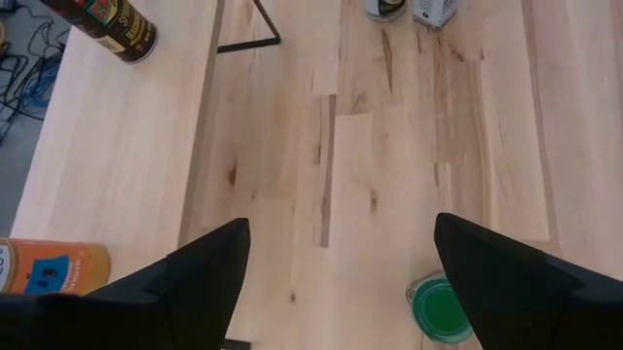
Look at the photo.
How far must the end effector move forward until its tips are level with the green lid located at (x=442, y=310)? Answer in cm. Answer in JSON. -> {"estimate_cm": 8.0}
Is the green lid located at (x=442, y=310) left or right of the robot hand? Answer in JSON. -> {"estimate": "right"}
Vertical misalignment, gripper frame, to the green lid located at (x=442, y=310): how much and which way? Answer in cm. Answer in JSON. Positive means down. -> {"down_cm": 10.9}
